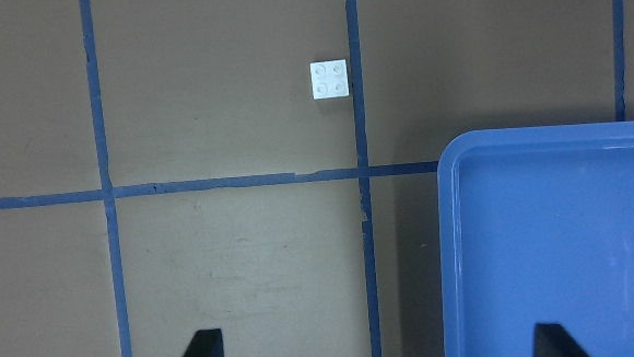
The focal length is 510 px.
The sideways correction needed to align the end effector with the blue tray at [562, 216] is 7.7 in right.
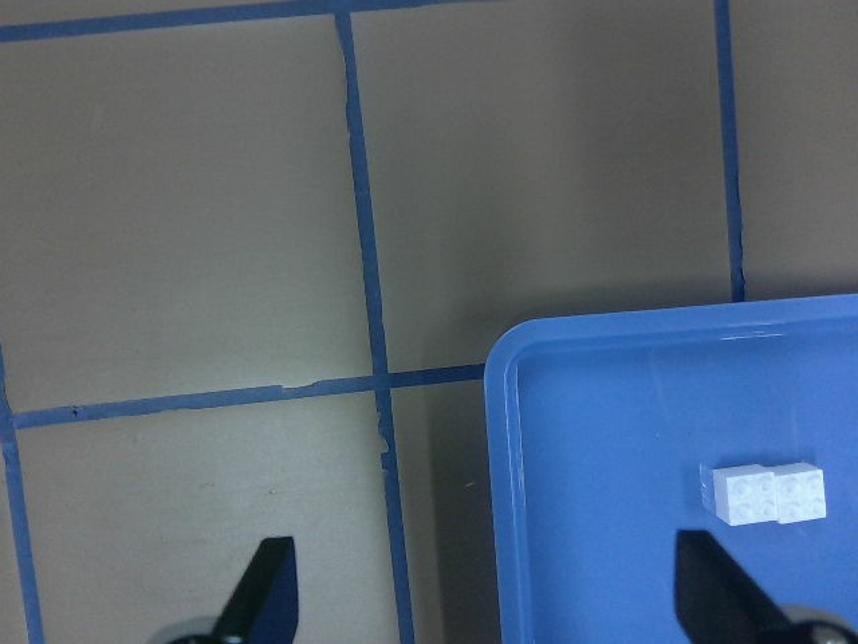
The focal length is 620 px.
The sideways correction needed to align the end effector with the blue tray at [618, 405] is 4.3 in right.
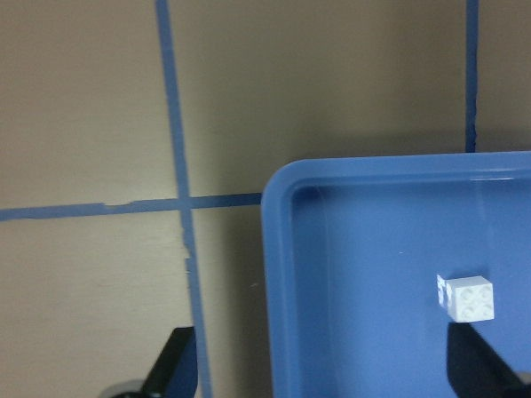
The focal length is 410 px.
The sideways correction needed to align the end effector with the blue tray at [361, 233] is 2.0 in right.
